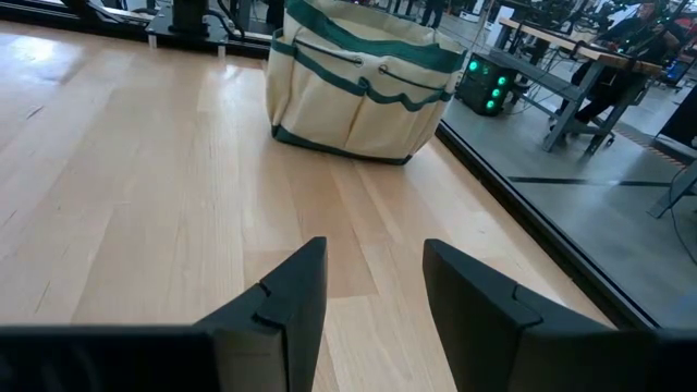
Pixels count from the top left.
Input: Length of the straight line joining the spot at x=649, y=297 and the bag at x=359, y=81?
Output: A straight line from the spot at x=649, y=297 to the bag at x=359, y=81 would be 205.5 cm long.
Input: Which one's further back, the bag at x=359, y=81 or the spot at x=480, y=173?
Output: Comparing the bag at x=359, y=81 with the spot at x=480, y=173, the object at greater depth is the spot at x=480, y=173.
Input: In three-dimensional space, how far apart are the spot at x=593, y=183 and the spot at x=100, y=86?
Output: Taking depth into account, the spot at x=593, y=183 and the spot at x=100, y=86 are 313.1 cm apart.
